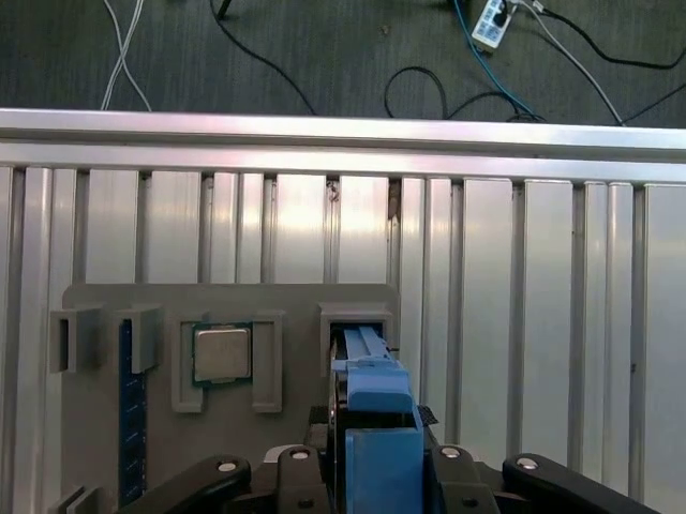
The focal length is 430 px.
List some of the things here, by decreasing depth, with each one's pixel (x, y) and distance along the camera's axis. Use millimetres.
- black cable: [524, 117], 1134 mm
- white cable: [120, 63], 1122 mm
- white power strip: [487, 35], 1112 mm
- silver CPU chip: [222, 354], 251 mm

